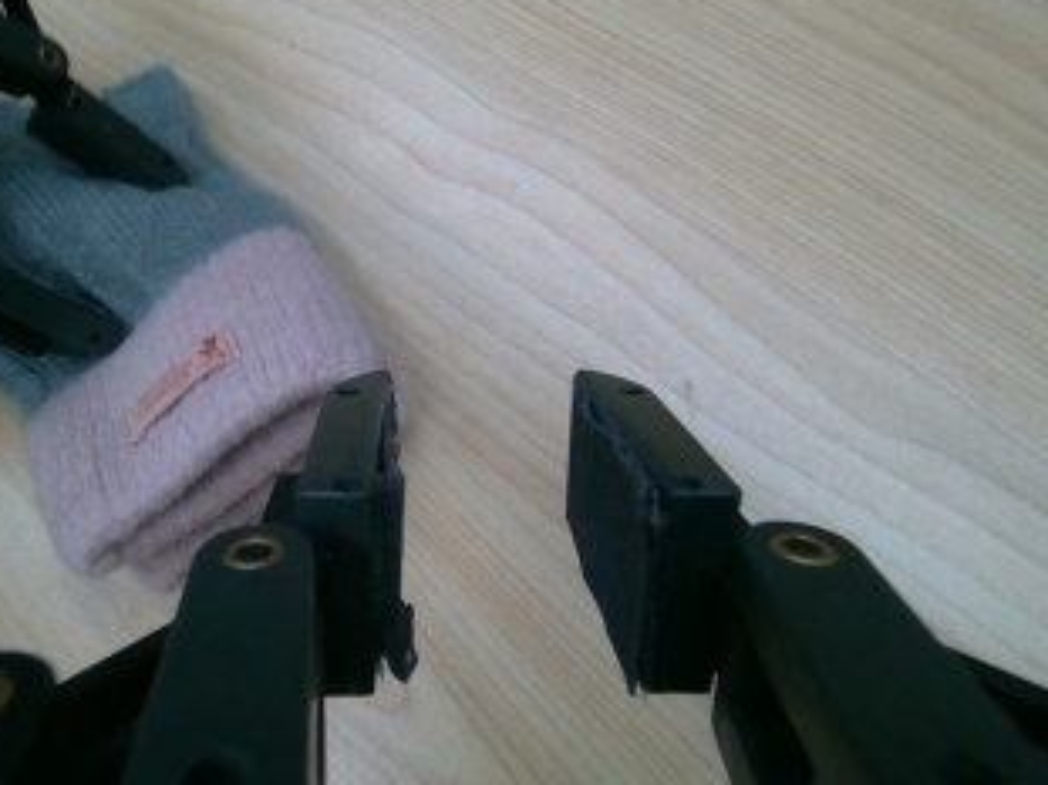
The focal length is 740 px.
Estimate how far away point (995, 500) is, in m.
0.166
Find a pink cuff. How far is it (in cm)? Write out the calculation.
Location: (166, 439)
Edge pixels: (59, 544), (342, 288)
Apparent size = √((342 - 59)² + (544 - 288)²) = 382 px
Real size ≈ 8.7 cm
Depth = focal length · real size / apparent size = 740 · 8.7 / 382 = 16.9 cm
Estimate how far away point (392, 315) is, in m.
0.201
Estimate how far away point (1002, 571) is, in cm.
16.1
